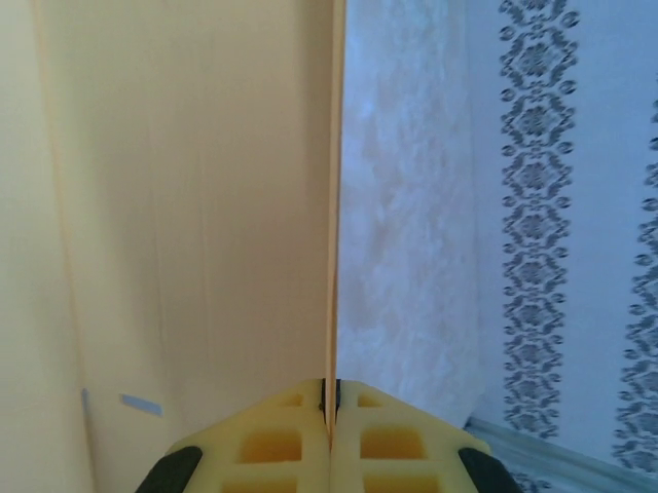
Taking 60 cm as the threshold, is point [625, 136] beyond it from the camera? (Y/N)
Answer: N
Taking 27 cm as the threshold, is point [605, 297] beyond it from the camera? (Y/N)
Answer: Y
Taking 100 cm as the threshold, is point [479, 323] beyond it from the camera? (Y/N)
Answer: N
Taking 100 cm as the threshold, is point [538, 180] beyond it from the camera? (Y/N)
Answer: N
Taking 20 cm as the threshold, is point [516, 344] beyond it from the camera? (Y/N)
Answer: Y
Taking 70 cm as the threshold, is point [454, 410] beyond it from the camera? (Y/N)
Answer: N
